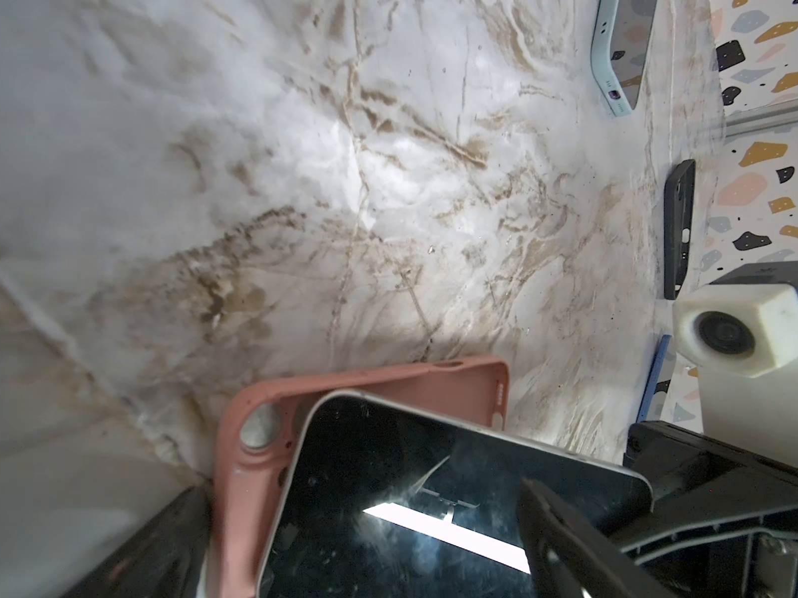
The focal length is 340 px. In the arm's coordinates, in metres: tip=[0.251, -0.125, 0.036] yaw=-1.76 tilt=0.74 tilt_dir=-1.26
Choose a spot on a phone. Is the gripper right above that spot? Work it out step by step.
Phone: pixel (632, 36)
Spot straight below the gripper: (332, 486)
Gap right in the picture ≈ 0.259 m
Gap up in the picture ≈ 0.211 m
Picture right, in the arm's axes = (cos(yaw), sin(yaw)) = (cos(-1.76), sin(-1.76)) = (-0.188, -0.982)
Picture up, in the arm's axes = (-sin(yaw), cos(yaw)) = (0.982, -0.188)
Move = gap right × picture right + gap up × picture up = 0.259 × (-0.188, -0.982) + 0.211 × (0.982, -0.188) = (0.159, -0.294) m
New position = tip + move = (0.251, -0.125) + (0.159, -0.294) = (0.410, -0.419) m
Length of the move = √(0.159² + (-0.294)²) = 0.334 m
Lined up (within 0.02 m)? 0.334 ≥ 0.02, so no
